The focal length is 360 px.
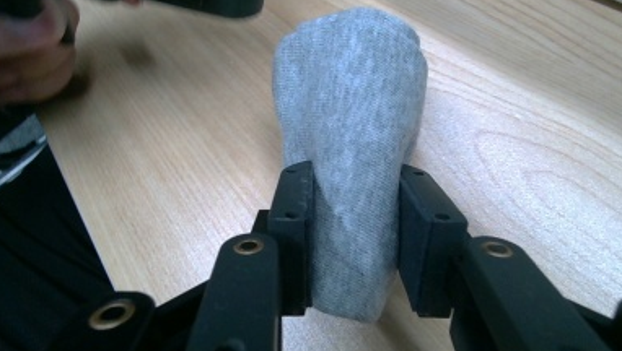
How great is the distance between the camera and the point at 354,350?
0.350 feet

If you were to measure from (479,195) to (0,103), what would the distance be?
8.27 inches

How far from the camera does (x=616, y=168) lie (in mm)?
106

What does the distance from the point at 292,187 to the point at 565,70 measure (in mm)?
111

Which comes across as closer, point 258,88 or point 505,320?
point 505,320

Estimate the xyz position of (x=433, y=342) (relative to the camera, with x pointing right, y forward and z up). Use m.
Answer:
(0.036, 0.101, -0.049)

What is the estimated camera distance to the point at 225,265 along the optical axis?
6.3cm

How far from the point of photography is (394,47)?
0.279 feet

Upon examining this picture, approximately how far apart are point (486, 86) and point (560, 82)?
0.025 meters

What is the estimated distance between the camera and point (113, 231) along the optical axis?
5.93 inches

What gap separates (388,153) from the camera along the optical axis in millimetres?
84

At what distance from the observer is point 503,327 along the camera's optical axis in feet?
0.164

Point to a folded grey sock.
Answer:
[354, 83]

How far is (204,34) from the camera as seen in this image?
0.607 feet

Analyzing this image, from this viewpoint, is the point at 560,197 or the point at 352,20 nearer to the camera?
the point at 352,20

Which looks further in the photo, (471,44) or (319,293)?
(471,44)

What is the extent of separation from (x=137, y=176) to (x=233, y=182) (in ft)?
0.159

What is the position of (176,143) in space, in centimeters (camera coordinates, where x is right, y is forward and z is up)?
(-6.0, 16.0, 1.4)
